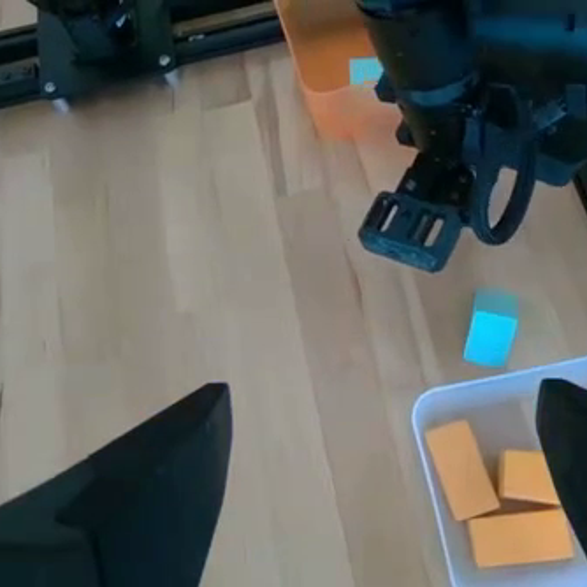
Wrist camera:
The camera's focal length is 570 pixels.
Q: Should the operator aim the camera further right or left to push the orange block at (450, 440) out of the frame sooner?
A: Left
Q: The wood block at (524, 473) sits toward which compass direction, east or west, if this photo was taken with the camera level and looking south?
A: West
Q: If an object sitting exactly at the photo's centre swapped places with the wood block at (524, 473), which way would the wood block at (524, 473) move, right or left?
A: Left
